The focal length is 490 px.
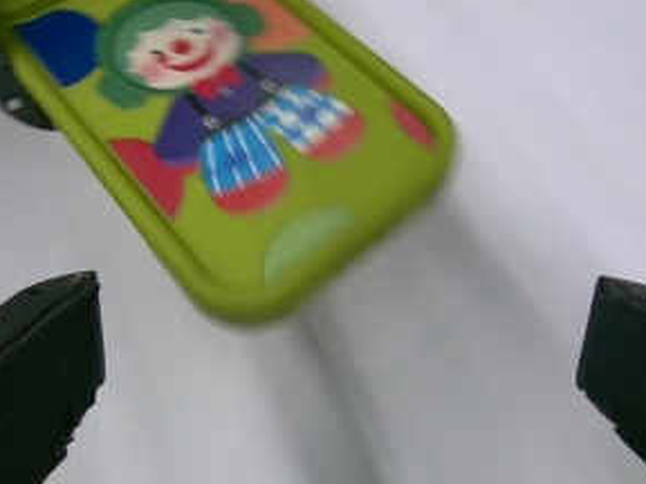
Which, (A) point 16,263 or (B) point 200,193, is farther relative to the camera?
(A) point 16,263

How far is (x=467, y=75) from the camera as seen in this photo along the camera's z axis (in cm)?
24.2

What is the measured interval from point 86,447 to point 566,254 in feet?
0.63

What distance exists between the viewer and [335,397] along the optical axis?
0.562ft

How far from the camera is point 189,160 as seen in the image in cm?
11.0

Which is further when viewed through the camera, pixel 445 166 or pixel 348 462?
pixel 348 462

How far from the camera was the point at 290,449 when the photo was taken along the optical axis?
0.16 metres

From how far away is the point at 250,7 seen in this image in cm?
13.3

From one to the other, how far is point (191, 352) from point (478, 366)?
0.10m

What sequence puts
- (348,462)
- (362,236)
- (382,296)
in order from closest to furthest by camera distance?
(362,236) → (348,462) → (382,296)

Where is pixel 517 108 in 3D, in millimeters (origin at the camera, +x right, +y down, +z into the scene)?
(89, -62, 232)

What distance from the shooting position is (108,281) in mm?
192

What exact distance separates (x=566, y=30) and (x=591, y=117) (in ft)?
0.19

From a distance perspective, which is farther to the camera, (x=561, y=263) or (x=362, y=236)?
(x=561, y=263)

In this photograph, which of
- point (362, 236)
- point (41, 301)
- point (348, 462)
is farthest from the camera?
point (348, 462)

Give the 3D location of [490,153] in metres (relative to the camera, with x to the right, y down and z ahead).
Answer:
(0.073, -0.039, 0.220)

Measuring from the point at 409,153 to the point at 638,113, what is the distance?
17.5cm

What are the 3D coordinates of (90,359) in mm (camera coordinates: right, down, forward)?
(-37, 19, 75)

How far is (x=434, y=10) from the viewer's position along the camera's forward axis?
0.868ft

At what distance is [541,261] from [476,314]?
3.6 cm

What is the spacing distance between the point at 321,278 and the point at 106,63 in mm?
80

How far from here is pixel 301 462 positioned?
6.36 inches

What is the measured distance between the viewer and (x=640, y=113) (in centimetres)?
23.1
